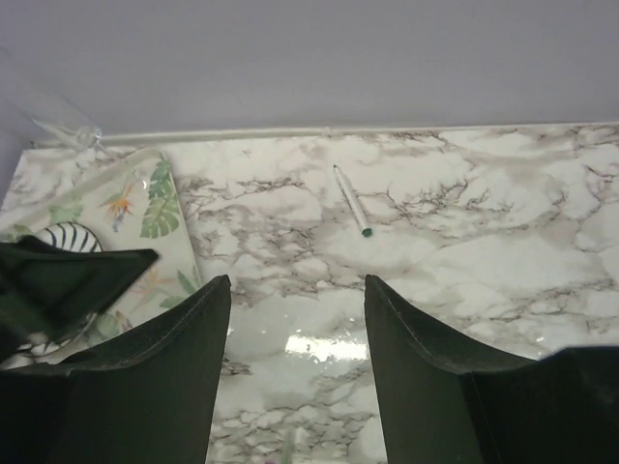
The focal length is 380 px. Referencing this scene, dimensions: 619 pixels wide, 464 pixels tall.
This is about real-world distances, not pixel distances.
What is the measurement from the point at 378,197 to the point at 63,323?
359 mm

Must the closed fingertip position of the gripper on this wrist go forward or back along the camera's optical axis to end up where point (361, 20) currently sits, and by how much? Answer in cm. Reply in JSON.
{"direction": "forward", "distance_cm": 21.8}

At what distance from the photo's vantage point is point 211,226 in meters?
0.545

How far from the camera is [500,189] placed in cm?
44.6

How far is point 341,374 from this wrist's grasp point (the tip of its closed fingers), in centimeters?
31.8

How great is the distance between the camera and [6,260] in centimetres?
27.6

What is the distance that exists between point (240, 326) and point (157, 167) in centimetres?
29.6

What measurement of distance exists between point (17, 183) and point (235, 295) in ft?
1.704

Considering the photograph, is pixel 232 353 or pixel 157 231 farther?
pixel 157 231

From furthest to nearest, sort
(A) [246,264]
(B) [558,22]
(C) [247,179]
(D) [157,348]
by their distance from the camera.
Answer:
(C) [247,179] → (A) [246,264] → (B) [558,22] → (D) [157,348]

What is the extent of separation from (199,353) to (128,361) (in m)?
0.038

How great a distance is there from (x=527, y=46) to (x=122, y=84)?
1.648 feet

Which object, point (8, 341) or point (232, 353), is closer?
point (8, 341)

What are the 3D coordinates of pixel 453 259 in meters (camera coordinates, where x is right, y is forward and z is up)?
(0.162, 0.436, -0.029)

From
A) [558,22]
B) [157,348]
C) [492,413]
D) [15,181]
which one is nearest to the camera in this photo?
[492,413]

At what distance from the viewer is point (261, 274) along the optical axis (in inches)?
19.64

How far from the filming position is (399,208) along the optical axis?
1.554 feet

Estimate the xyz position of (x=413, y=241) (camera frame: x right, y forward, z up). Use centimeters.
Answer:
(12.2, 45.6, -0.9)

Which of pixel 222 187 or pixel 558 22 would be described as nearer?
pixel 558 22

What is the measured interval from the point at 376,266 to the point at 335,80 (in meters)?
0.229

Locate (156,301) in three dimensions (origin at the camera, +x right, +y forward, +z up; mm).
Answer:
(-216, 525, -93)

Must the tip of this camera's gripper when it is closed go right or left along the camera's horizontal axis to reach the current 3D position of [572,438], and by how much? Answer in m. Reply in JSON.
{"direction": "right", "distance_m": 0.031}

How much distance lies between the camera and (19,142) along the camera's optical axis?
0.734 m

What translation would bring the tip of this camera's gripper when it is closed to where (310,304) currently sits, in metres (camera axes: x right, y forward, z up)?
(0.005, 0.319, -0.066)

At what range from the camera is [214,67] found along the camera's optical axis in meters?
0.464

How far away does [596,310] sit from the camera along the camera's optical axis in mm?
381

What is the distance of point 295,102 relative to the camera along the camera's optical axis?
0.508 meters
